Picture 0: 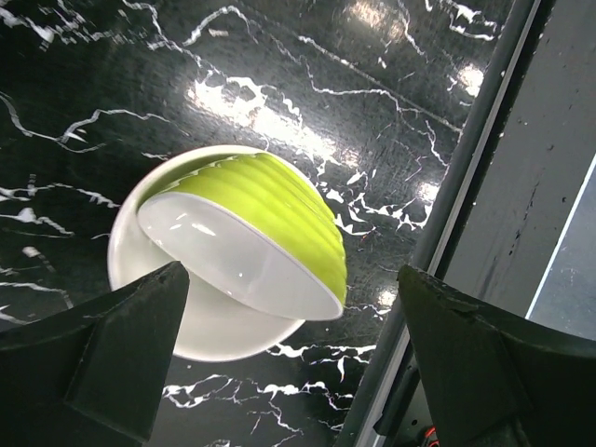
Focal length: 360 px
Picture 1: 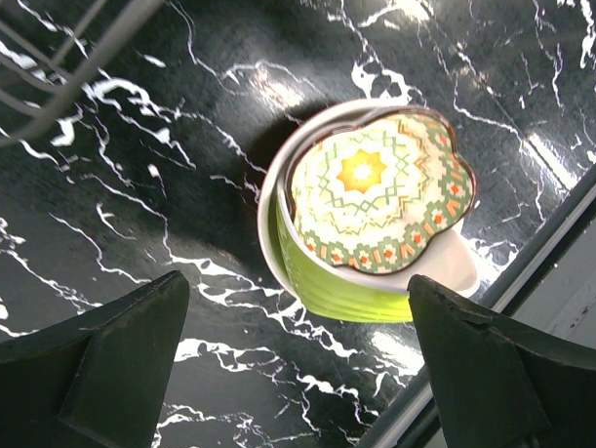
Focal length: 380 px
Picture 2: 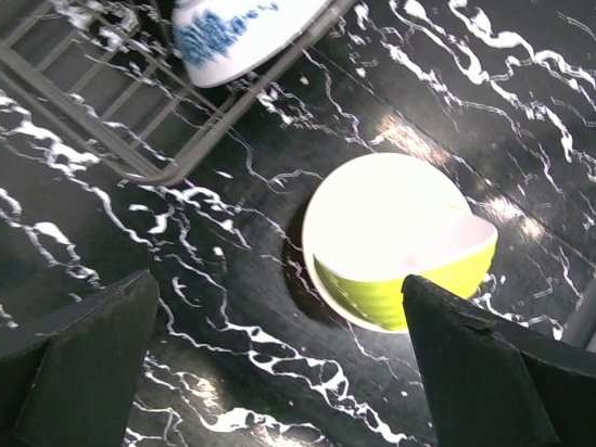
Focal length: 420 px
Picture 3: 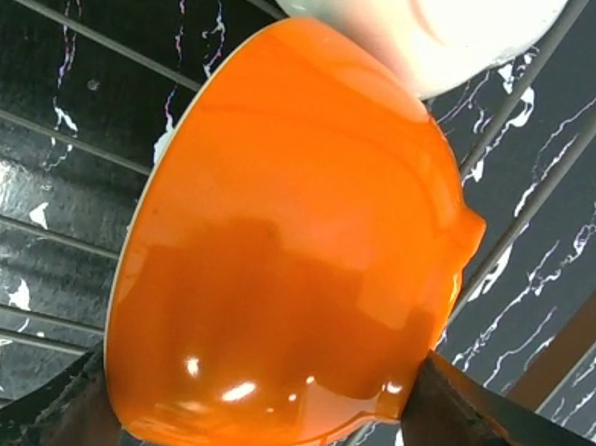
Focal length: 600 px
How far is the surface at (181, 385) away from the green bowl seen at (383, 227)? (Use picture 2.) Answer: About 0.181m, straight-line.
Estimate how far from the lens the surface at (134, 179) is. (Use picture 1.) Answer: Close to 0.220m.
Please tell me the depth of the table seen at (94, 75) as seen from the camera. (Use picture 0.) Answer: 0.198m.
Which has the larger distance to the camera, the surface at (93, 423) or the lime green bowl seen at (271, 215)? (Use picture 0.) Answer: The lime green bowl seen at (271, 215) is further away.
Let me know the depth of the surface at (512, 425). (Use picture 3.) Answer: Depth: 0.089m.
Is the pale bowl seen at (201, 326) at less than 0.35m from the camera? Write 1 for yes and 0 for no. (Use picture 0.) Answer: 1
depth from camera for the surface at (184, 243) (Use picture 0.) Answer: It's about 0.184m away.
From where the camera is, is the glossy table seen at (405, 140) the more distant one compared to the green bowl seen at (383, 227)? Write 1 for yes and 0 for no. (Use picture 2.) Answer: 1
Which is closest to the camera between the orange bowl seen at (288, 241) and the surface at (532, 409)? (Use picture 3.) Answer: That would be the orange bowl seen at (288, 241).
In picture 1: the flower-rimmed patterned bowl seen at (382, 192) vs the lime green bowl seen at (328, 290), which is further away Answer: The flower-rimmed patterned bowl sits farther back.
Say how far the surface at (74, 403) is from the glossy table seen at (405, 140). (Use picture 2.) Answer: Around 0.313m.
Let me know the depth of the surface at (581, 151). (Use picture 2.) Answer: Roughly 0.370m from the viewpoint.
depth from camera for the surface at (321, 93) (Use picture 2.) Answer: About 0.347m from the camera.
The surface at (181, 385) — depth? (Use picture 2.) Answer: I'd estimate 0.297m.
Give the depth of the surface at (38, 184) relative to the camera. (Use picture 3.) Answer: Its depth is about 0.197m.
